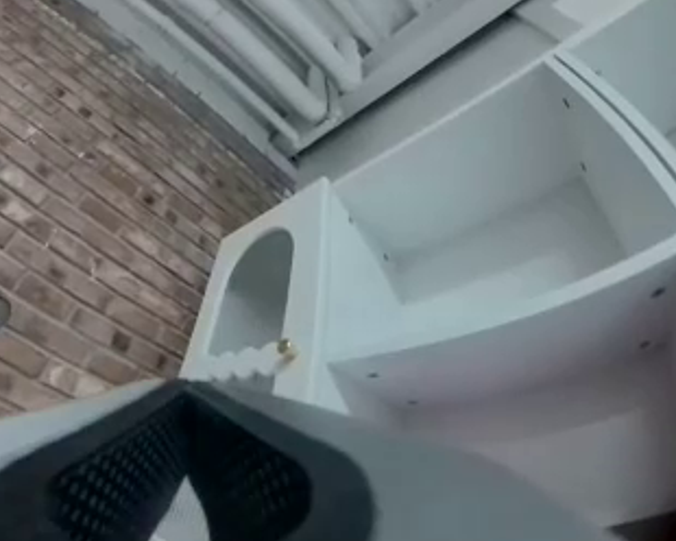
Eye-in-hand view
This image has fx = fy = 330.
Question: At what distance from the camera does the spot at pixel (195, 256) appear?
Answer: 78.3 cm.

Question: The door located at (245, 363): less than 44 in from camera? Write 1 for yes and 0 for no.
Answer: 1

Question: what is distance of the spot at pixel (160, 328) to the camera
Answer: 64.5 cm.

